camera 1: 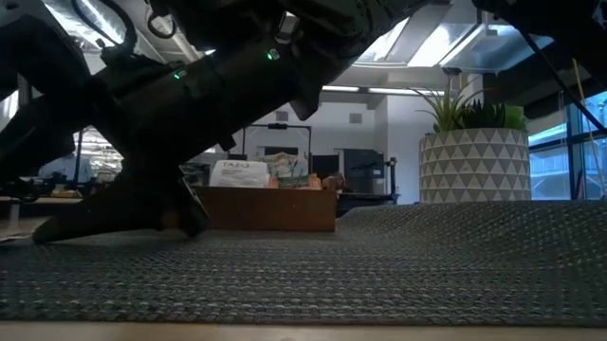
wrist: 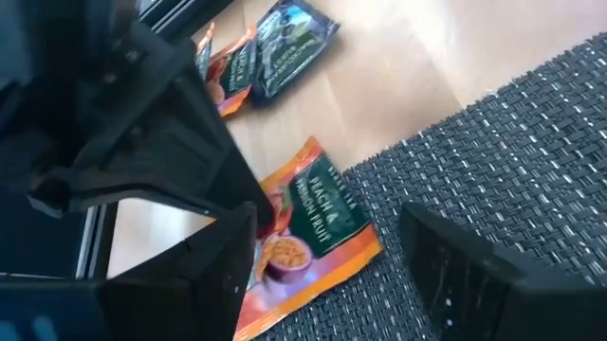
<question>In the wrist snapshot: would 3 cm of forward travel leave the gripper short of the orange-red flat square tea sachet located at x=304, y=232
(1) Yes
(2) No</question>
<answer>(2)</answer>
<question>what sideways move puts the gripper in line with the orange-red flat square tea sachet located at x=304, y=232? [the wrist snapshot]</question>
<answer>left 1 cm</answer>
